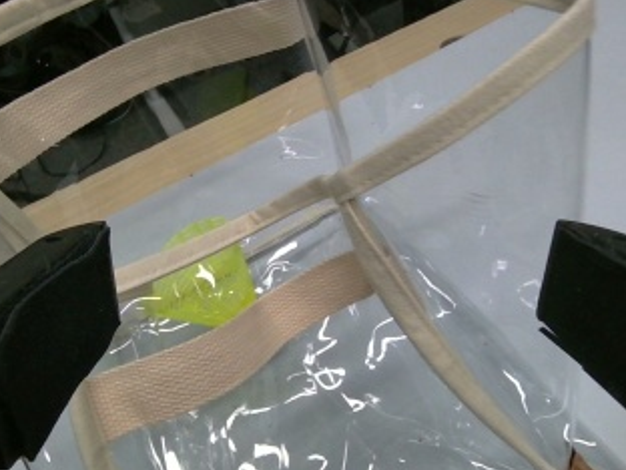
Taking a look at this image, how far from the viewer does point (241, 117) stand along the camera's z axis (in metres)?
0.462

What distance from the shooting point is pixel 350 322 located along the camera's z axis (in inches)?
10.63

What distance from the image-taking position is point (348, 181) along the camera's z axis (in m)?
0.144

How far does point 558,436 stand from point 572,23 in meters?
0.197

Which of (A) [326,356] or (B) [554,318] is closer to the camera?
(B) [554,318]

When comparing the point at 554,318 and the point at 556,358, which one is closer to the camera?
the point at 554,318

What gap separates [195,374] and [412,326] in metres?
0.091

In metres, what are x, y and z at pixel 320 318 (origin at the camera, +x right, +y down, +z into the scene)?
(0.003, 0.040, 0.212)

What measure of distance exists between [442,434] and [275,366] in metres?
0.097

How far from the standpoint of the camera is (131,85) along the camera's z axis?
224 millimetres

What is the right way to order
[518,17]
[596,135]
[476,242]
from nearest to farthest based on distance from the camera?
[476,242] → [596,135] → [518,17]

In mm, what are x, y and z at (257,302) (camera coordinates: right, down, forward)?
(-26, 31, 203)

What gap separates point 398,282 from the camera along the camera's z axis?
0.152m

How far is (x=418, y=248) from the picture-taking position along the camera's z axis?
30.5 centimetres

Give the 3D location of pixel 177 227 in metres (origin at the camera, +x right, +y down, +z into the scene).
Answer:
(-0.108, -0.006, 0.342)

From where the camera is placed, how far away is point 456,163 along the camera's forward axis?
14.02 inches

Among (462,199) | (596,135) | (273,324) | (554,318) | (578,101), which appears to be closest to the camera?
(554,318)

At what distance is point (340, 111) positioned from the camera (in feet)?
1.368

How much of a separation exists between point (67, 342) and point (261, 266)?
23.7cm

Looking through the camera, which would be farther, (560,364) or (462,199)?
(462,199)

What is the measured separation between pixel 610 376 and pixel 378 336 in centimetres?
18.8

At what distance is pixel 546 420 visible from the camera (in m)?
0.227

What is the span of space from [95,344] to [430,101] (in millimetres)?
394
